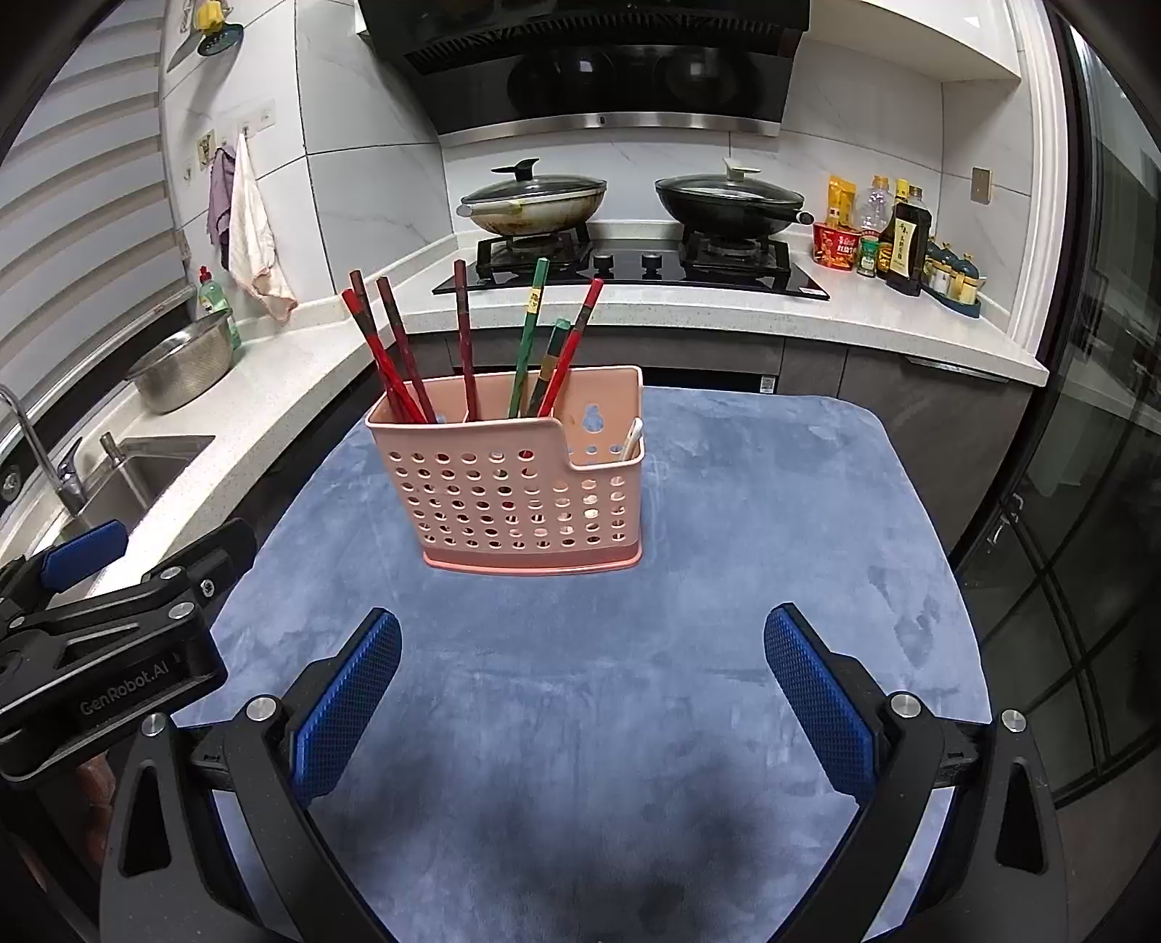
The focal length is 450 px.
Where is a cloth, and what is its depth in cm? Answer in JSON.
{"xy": [255, 270], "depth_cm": 60.8}
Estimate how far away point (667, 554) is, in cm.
36.5
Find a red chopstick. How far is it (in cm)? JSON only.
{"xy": [594, 286], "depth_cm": 28.1}
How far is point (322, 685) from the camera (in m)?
0.07
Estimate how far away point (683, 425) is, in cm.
49.5
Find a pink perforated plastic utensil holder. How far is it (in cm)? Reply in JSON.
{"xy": [498, 495], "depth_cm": 30.5}
